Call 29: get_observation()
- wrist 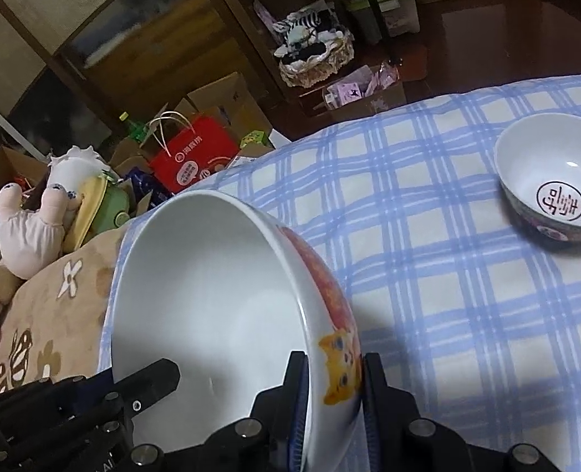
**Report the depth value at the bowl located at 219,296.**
18 cm

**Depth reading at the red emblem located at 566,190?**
20 cm

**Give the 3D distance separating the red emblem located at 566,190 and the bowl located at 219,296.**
26 cm

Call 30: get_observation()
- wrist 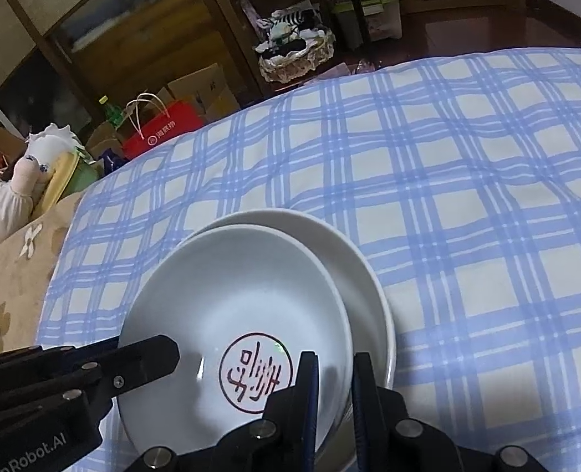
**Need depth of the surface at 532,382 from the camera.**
12 cm

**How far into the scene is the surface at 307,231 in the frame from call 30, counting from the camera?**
15 cm

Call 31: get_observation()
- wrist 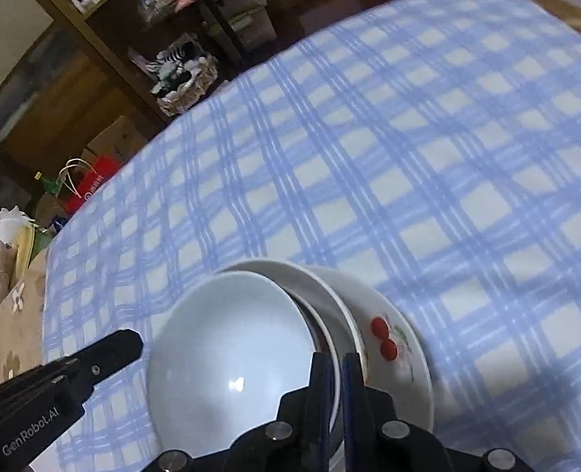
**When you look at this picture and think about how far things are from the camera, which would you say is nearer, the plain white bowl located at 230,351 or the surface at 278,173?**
the plain white bowl located at 230,351

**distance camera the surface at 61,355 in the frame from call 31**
39 cm

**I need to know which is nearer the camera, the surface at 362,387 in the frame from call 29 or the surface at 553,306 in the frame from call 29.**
the surface at 362,387 in the frame from call 29

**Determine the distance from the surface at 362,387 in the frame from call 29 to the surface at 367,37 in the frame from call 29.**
148 cm

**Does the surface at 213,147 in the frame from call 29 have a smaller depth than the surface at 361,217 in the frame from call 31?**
no

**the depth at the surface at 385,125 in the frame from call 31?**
30 cm

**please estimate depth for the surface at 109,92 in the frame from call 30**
126 cm

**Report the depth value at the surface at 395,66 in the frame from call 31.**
33 cm

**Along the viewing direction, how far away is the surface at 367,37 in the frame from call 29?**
125 cm

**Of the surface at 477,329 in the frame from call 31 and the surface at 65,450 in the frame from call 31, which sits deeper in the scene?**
the surface at 65,450 in the frame from call 31

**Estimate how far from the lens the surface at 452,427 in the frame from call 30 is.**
13 cm

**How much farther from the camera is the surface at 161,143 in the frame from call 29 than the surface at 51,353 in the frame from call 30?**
82 cm

